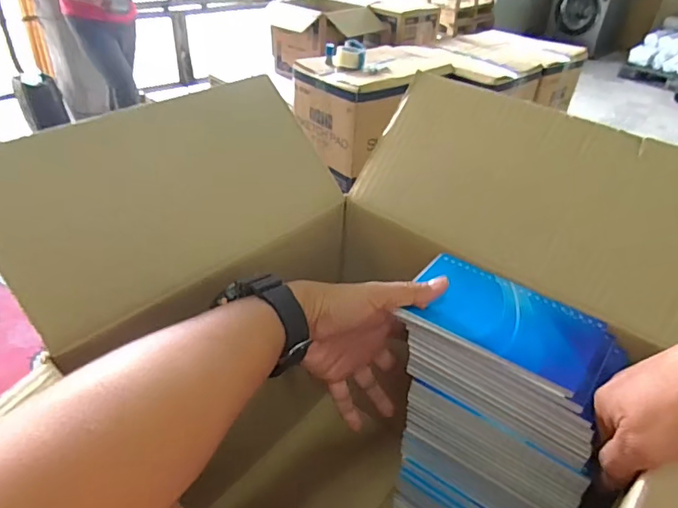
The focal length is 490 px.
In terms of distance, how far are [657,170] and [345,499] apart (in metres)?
0.425

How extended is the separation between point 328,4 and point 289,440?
210.0cm

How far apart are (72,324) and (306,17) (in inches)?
74.31

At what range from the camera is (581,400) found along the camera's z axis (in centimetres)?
29.5

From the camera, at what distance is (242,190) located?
17.98 inches

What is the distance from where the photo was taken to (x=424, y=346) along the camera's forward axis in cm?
35.4

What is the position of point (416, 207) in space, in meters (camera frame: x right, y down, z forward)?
(0.068, -0.041, 0.428)

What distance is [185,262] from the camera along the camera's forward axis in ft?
1.403

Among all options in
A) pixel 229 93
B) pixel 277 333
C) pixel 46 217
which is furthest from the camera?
pixel 229 93

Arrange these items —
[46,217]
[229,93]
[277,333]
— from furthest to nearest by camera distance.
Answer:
[229,93]
[46,217]
[277,333]

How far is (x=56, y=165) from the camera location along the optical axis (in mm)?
338

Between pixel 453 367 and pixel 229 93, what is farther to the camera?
pixel 229 93

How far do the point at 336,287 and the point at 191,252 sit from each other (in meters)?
0.164

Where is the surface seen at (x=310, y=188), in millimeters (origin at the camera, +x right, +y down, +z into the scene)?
(-28, -64, 475)

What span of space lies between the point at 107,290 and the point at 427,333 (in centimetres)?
24.3

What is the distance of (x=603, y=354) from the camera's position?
1.079ft

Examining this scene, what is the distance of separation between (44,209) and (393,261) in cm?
28.5

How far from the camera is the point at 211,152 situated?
0.436 metres

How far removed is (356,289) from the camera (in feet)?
1.108

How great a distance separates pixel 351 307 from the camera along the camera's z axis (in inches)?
13.28

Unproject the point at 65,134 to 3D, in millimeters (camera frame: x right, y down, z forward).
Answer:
(-193, -84, 342)

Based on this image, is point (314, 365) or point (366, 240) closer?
point (314, 365)
